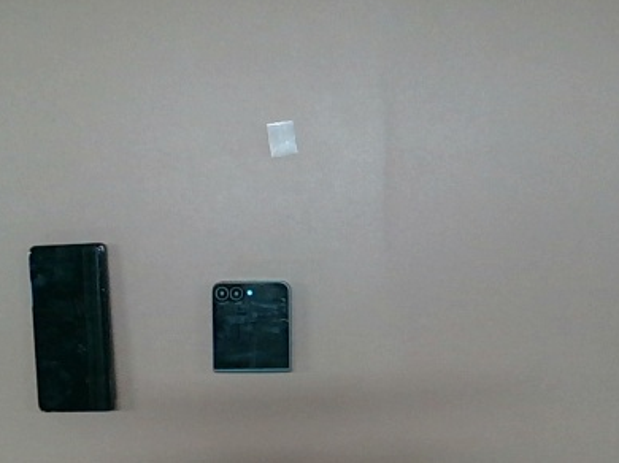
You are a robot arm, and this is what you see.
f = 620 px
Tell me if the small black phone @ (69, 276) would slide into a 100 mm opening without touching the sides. Yes
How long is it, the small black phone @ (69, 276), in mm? Approx. 157 mm
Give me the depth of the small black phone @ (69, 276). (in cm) Approx. 57.2 cm
